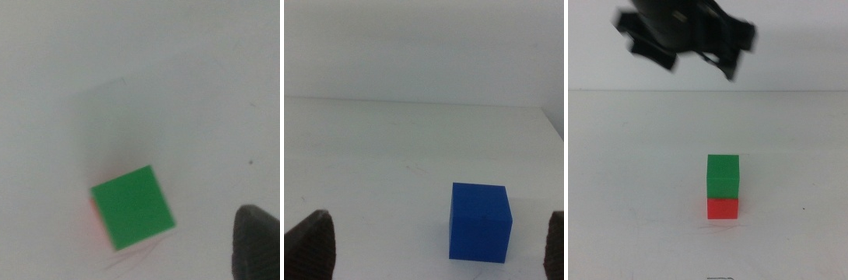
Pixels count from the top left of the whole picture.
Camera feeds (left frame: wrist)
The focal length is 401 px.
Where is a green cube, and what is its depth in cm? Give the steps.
Position in the image: (133, 205)
Edge pixels: (119, 177), (146, 239)
Apparent size = sqrt((146 - 119)^2 + (239 - 177)^2) = 68 px
True size ≈ 4.7 cm
Distance from the camera = focal length * true size / apparent size = 401 * 4.7 / 68 = 27.7 cm
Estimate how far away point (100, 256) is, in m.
0.384
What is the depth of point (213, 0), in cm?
44.2
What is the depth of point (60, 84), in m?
0.420
